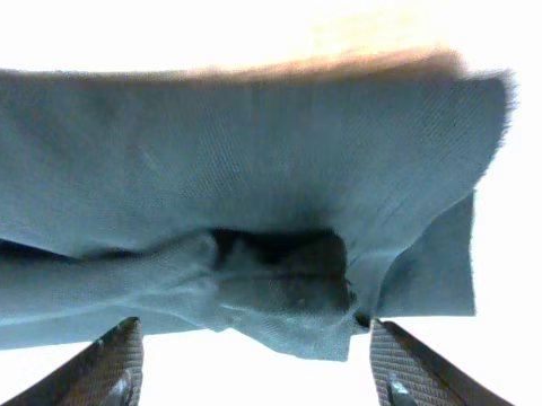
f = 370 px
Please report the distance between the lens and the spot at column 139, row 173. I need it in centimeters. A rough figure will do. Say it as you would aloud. nine centimetres
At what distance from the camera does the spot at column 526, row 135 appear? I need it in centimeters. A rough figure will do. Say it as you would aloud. eleven centimetres
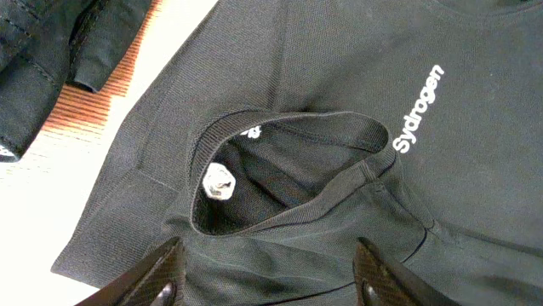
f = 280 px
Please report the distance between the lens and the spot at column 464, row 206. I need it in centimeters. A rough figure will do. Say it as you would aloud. twenty centimetres
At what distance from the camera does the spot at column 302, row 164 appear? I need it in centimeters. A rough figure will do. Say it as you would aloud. sixteen centimetres
